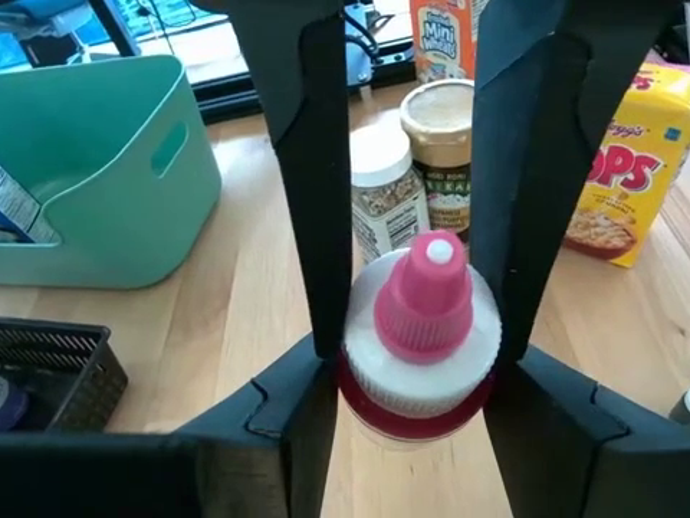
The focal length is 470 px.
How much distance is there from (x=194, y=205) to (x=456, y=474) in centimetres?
29.6

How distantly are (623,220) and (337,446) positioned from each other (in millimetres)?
224

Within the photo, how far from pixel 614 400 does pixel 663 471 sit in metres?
0.02

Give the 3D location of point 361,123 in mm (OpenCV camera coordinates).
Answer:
(18, -144, 494)

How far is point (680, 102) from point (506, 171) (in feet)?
0.69

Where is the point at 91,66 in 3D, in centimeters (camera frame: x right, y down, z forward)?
(-23.2, -17.6, 43.4)

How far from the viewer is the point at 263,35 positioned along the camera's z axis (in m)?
0.06

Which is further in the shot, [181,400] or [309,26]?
[181,400]

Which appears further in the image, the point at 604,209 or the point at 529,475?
the point at 604,209

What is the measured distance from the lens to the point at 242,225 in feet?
1.40

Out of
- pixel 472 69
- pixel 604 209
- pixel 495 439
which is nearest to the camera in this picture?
pixel 495 439

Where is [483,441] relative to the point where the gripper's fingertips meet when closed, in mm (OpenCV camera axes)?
(64, 82, 148)

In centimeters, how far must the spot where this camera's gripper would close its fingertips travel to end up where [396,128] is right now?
20.1

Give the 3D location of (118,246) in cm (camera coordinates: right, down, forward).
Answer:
(-16.6, -0.9, 34.8)

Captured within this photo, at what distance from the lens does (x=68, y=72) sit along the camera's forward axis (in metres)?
0.44

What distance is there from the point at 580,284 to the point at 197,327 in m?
0.28

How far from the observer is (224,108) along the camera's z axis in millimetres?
548

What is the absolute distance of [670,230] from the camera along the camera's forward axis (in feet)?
1.04

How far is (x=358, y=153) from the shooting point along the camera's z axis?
10.88 inches

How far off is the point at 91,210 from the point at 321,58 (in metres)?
0.30

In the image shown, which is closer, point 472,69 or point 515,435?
point 515,435

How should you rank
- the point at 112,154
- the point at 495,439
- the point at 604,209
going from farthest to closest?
the point at 112,154 > the point at 604,209 > the point at 495,439

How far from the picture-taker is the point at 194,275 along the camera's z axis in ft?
1.31

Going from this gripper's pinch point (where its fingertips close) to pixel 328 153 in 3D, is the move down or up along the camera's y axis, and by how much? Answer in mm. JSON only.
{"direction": "up", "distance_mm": 36}

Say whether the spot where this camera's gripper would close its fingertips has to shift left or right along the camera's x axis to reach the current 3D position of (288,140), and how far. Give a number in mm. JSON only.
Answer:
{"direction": "left", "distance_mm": 23}

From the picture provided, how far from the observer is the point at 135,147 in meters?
0.32

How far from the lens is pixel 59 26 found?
2452 mm
